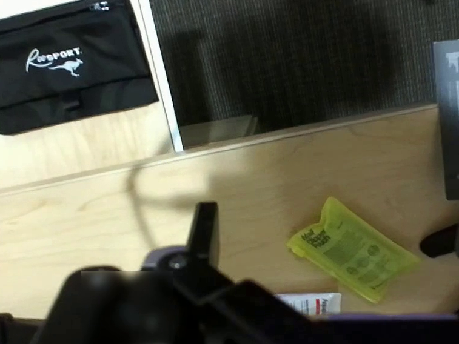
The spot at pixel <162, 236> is 0.0 inches above the table.
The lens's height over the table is 14.2 inches.
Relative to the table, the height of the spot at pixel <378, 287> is 0.6 inches.
